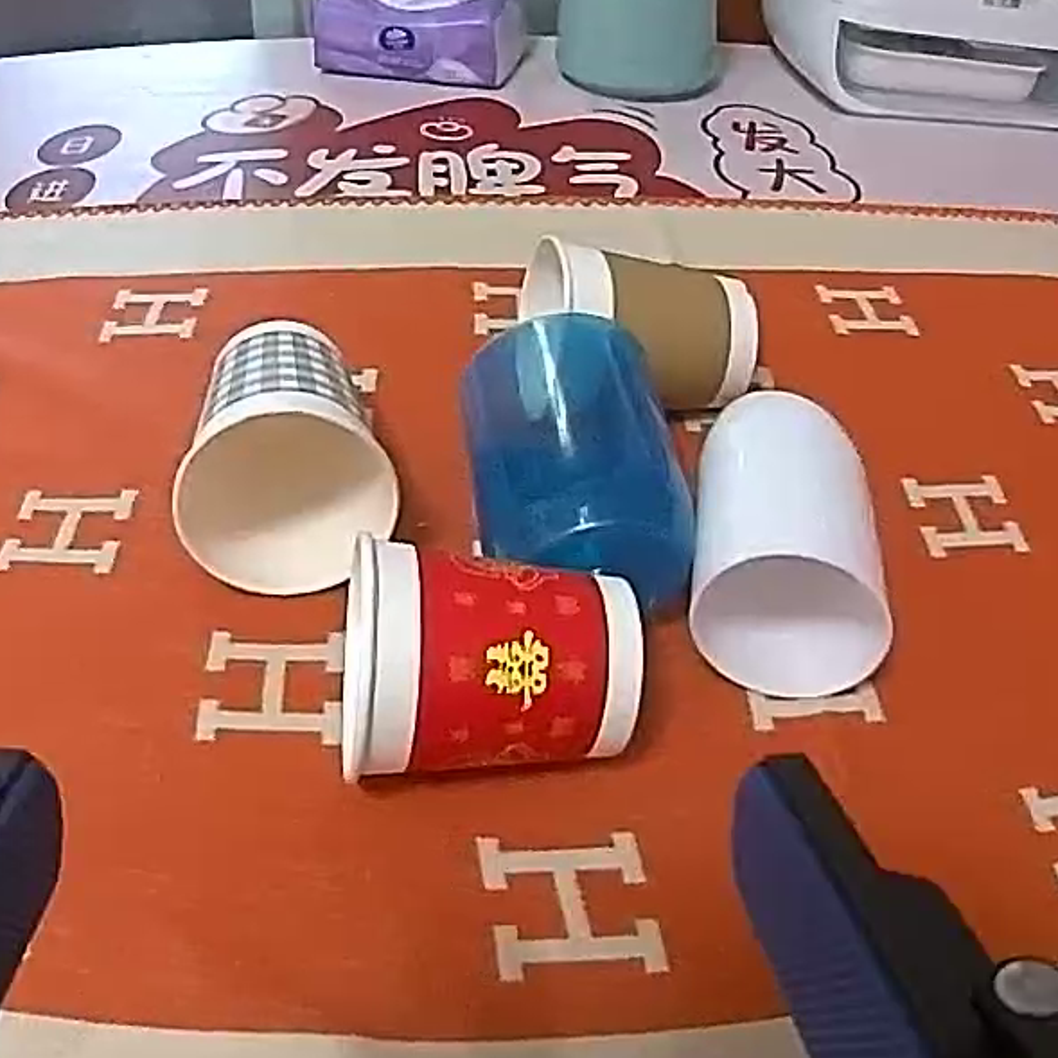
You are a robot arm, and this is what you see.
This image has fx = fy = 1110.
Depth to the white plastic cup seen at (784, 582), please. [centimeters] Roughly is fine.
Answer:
It's 32 cm away.
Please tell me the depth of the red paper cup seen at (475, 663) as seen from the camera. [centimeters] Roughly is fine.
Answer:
Roughly 29 cm.
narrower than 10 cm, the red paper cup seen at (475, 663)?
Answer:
Yes.
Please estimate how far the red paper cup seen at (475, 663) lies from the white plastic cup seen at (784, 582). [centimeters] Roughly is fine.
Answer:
It comes to 10 cm.
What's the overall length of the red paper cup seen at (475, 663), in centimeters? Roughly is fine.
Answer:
close to 8 cm
